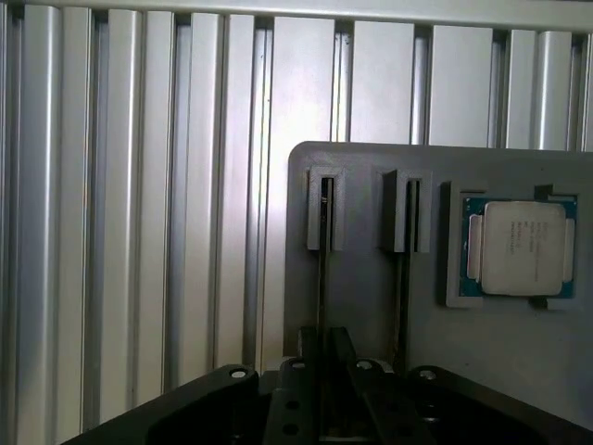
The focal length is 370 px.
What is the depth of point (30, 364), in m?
0.18
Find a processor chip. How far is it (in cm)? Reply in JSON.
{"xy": [517, 246], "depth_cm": 16.2}
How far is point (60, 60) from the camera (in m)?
0.18
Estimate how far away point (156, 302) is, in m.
0.18
